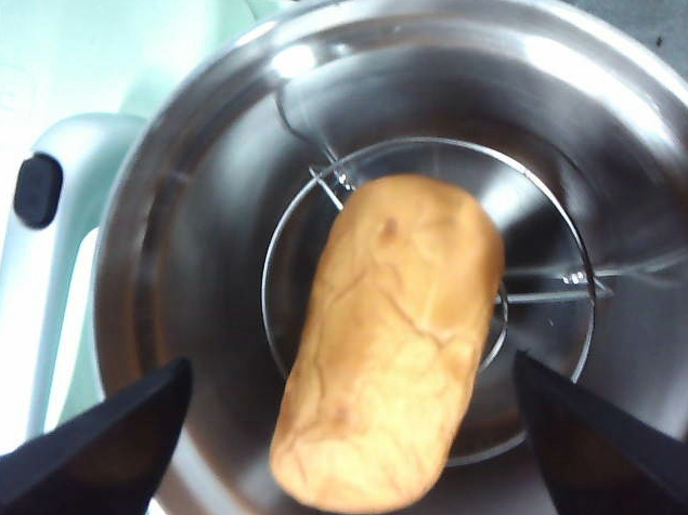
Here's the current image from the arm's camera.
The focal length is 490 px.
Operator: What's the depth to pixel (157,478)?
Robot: 10.6 cm
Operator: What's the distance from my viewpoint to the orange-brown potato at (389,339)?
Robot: 11.0 cm
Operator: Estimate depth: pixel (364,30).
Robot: 11.7 cm
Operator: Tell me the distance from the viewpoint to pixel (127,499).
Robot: 9.5 cm
